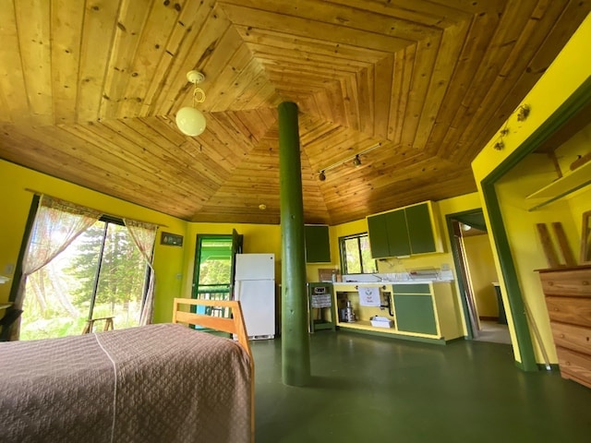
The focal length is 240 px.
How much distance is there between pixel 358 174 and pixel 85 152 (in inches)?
149

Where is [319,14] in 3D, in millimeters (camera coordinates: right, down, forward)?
(167, -1469, 1675)

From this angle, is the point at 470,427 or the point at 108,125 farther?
the point at 108,125

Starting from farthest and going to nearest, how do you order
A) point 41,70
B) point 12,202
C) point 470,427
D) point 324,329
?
1. point 324,329
2. point 12,202
3. point 41,70
4. point 470,427

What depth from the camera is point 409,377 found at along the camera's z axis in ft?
7.46

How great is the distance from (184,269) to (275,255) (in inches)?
72.6

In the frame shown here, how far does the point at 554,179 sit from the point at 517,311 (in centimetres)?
151

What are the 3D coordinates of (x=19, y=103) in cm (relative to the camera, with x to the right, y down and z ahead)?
(-238, -102, 204)

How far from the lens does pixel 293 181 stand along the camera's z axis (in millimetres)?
2539

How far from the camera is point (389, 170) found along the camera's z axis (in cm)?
377

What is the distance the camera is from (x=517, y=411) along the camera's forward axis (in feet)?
5.44

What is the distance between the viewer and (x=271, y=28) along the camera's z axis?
70.6 inches

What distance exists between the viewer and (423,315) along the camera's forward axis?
3512mm

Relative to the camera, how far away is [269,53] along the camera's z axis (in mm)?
2031

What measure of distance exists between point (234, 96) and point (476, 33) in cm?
212

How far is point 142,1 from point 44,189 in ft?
8.54

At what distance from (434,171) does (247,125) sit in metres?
2.80

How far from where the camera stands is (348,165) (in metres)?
3.92

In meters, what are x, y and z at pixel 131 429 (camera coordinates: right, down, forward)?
(-0.64, 0.82, 0.93)

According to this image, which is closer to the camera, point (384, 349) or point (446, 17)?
point (446, 17)

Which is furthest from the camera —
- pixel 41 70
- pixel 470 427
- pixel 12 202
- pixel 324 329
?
pixel 324 329

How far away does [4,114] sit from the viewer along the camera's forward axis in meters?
2.09

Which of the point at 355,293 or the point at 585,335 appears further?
the point at 355,293
